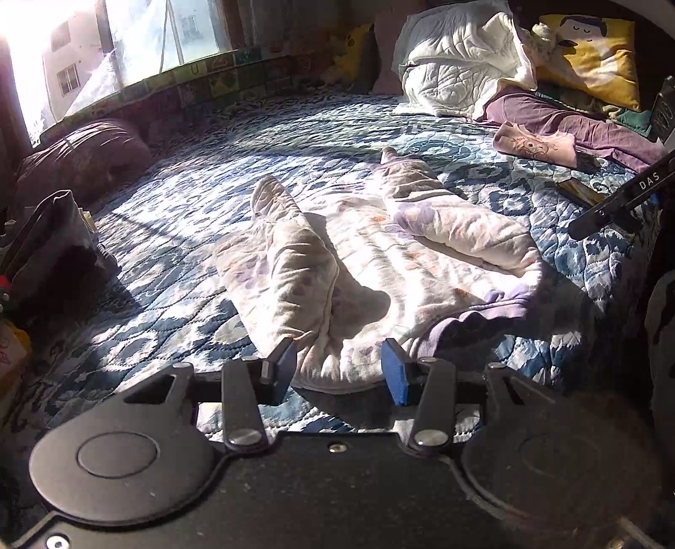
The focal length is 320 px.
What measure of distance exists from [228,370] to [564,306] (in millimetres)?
309

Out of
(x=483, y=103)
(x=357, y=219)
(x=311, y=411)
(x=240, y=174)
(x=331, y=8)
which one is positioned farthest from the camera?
(x=331, y=8)

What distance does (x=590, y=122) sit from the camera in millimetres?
576

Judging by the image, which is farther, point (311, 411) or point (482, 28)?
point (482, 28)

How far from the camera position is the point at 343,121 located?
3.206ft

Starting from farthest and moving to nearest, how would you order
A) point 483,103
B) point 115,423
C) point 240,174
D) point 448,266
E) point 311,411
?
point 483,103
point 240,174
point 448,266
point 311,411
point 115,423

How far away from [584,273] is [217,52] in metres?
1.99

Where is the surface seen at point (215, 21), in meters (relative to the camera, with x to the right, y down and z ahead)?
(-0.723, -1.467, 1.298)

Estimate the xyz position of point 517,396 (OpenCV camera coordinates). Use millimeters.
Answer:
(51, 36, 75)

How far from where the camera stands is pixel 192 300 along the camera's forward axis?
1.127 feet

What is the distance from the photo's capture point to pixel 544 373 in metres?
0.21

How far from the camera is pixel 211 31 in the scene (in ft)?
4.33

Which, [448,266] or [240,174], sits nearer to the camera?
[448,266]

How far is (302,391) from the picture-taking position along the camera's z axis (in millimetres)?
236

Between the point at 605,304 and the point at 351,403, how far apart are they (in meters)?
0.28

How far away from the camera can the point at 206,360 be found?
270mm

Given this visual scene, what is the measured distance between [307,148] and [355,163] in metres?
0.23

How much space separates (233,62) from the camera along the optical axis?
4.663ft

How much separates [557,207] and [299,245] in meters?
0.40

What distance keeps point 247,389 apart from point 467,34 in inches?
45.35

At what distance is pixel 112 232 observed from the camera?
2.003 ft

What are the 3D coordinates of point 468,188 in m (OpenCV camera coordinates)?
(0.207, -0.134, 0.461)

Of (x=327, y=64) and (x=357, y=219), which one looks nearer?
(x=357, y=219)
